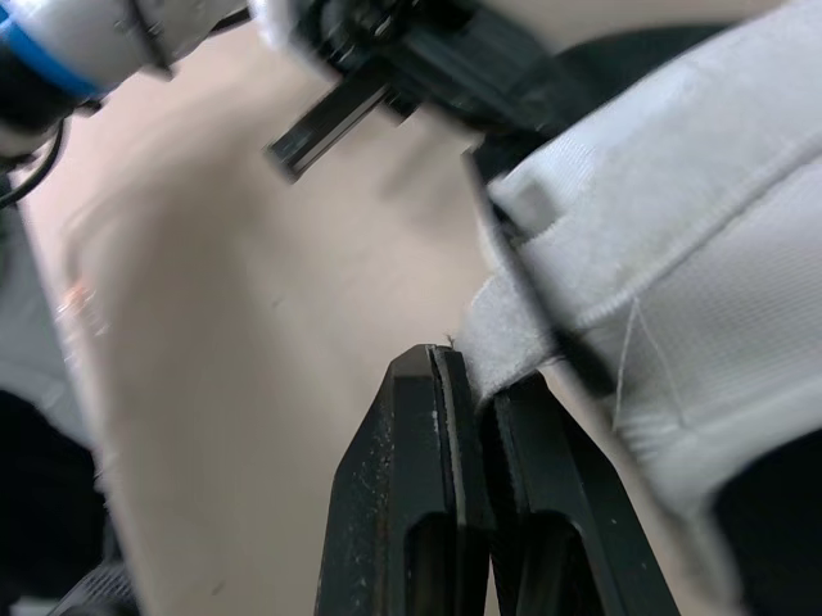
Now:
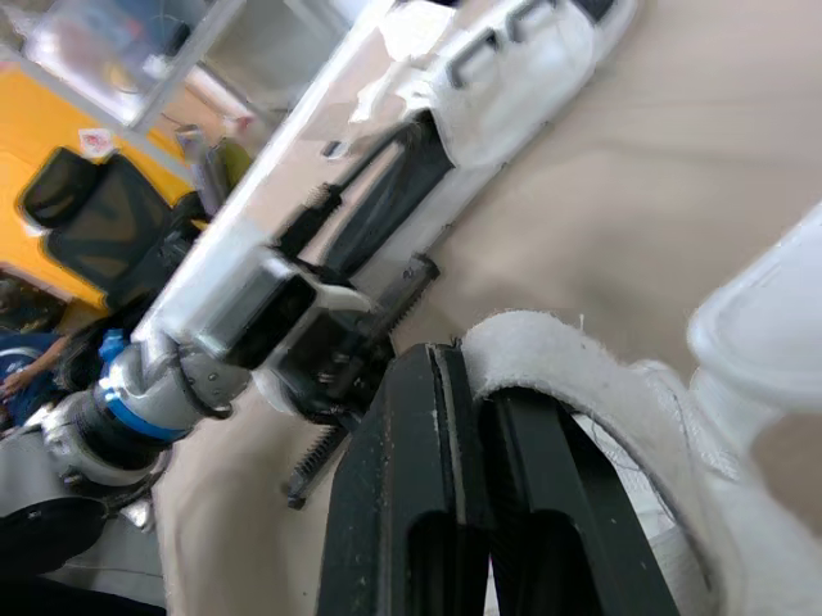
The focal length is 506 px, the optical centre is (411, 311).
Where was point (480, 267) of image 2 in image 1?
out of view
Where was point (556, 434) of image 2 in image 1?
on the gripper
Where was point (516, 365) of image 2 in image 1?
on the gripper
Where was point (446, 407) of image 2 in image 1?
on the gripper
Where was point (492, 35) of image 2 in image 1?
out of view
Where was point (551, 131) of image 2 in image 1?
out of view
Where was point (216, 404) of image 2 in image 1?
[153, 60]
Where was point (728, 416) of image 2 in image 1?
out of view
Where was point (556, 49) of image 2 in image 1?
out of view
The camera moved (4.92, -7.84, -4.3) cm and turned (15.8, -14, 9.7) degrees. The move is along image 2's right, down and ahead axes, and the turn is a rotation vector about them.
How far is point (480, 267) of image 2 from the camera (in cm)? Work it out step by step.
In image 1: out of view, so can't triangulate
Depth ≈ 28.9 cm
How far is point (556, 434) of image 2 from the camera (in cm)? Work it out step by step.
In image 1: it moves with the camera, so can't triangulate
Depth ≈ 6.4 cm
